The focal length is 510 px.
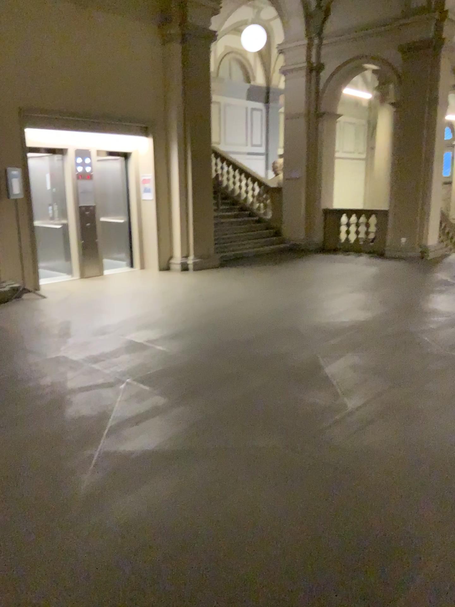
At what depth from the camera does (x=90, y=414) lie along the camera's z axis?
11.5ft

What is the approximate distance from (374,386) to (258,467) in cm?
149

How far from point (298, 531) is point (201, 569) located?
49 cm

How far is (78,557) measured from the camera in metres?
2.16

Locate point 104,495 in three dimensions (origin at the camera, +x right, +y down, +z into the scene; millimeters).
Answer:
(-626, 1017, 2590)

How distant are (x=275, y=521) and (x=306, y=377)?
1876mm

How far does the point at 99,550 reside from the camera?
220 centimetres

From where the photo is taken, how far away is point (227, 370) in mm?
4363

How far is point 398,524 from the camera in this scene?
235 centimetres

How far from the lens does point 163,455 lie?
299 cm

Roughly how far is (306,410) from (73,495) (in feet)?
5.48

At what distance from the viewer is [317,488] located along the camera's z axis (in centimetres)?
264

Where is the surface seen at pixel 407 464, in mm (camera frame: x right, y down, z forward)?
(1019, 945, 2848)

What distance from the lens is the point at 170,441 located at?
316 centimetres

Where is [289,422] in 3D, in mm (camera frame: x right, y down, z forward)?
(419, 839, 3391)

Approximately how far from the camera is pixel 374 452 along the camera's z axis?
2982 millimetres
